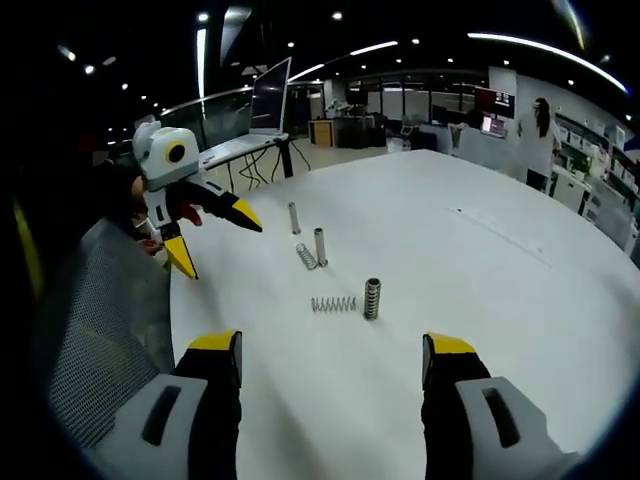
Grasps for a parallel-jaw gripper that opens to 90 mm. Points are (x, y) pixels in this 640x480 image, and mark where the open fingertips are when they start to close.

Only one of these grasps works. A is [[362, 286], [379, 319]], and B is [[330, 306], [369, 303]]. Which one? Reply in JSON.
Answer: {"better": "A", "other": "finger_hits_object"}

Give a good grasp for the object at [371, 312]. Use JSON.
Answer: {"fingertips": [[352, 303], [390, 298]]}

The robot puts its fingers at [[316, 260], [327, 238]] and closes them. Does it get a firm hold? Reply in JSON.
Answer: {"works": true}

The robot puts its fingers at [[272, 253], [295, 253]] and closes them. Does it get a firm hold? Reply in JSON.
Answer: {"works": false, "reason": "misses"}

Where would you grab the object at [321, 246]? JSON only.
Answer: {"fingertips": [[310, 241], [332, 256]]}

